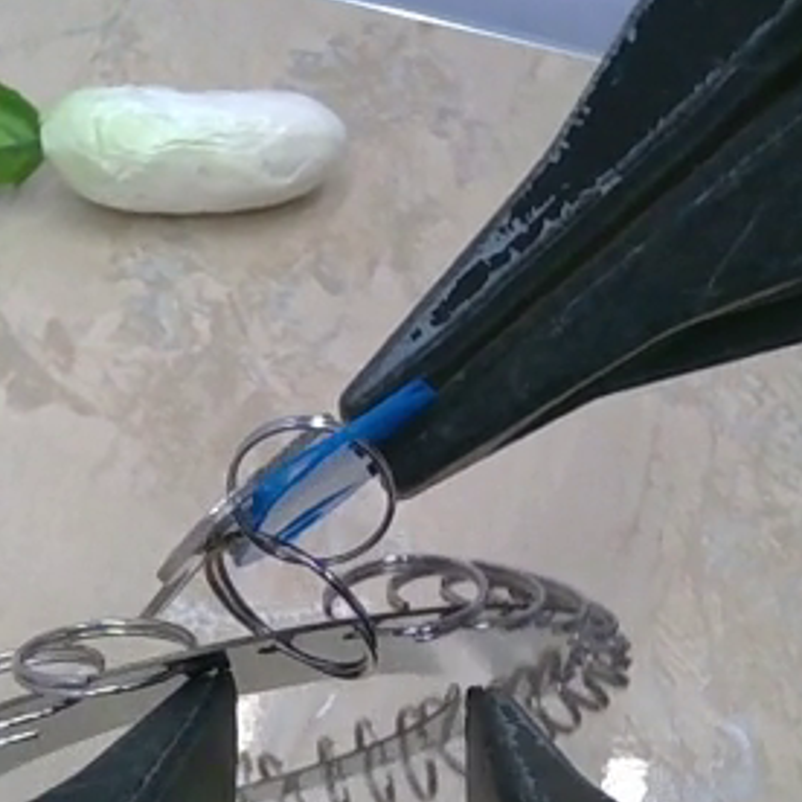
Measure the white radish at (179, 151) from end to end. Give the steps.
Real size ≈ 12.6 cm
Edges: (45, 151), (341, 151)
Apparent size = 341 - 45 = 296 px
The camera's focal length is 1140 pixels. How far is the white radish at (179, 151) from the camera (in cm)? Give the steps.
Depth = focal length * real size / apparent size = 1140 * 12.6 / 296 = 48.5 cm
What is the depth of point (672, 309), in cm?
10.4
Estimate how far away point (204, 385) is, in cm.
46.3
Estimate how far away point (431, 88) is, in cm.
58.5
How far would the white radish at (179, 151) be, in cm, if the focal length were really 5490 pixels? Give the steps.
Depth = focal length * real size / apparent size = 5490 * 12.6 / 296 = 233.7 cm
